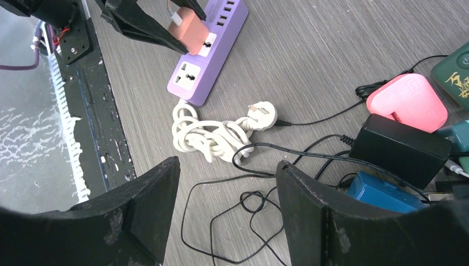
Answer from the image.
**Hooking the black adapter and towing it leftward across the picture would take it which way, toward the centre or away from the centre?**
toward the centre

**Which half of the frame is the worse place to drop a tool that must not touch the black adapter, right or left?**
right

**Turn the image a quarter turn anticlockwise: which of the blue socket block at (371, 190) or the black adapter is then nearer the right-hand edge?**
the blue socket block

